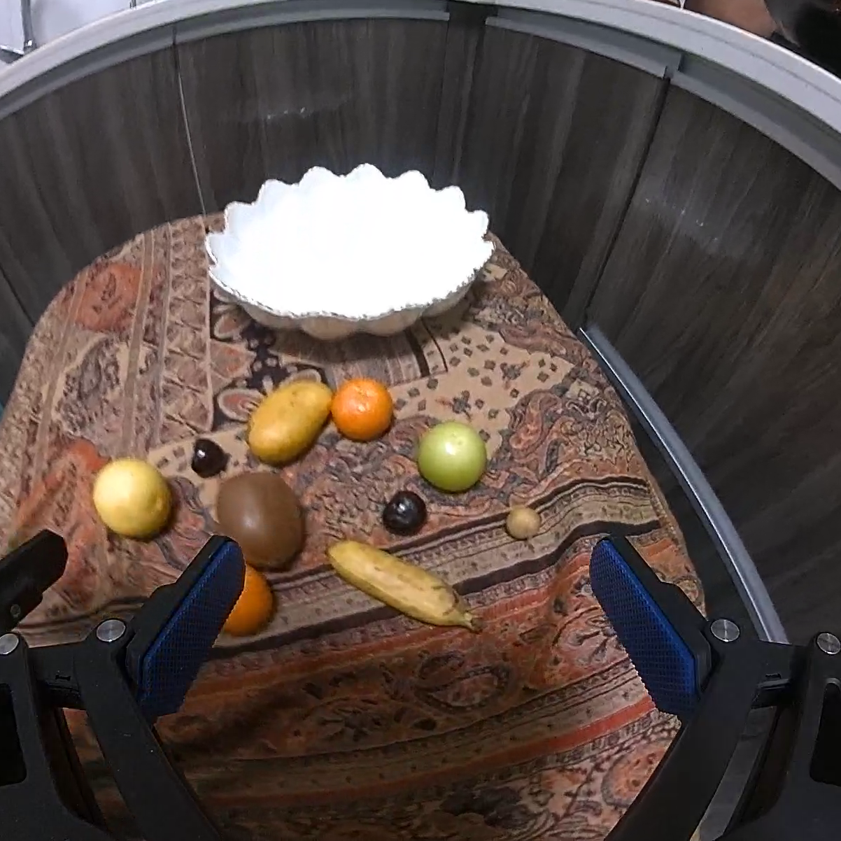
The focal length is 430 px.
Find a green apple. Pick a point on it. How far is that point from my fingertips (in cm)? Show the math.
Where the fingertips would meet: at (420, 531), depth ≈ 12.9 cm
Green apple: at (450, 450), depth ≈ 29.0 cm
Ahead = object depth - fingertip depth = 29.0 - 12.9 = 16.1 cm
Right of the fingertips ≈ 2.2 cm
Down from the fingertips ≈ -1.1 cm
Total distance = sqrt(ahead^2 + right^2 + down^2) = sqrt(16.1^2 + 2.2^2 + (-1.1)^2) = 16.3 cm
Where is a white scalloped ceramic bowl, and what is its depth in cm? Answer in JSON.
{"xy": [330, 255], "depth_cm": 44.4}
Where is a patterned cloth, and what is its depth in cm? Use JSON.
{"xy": [361, 722], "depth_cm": 22.2}
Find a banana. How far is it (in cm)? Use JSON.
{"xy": [392, 580], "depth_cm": 25.4}
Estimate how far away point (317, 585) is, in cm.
26.9
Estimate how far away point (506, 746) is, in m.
0.19
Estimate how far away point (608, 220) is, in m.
0.40
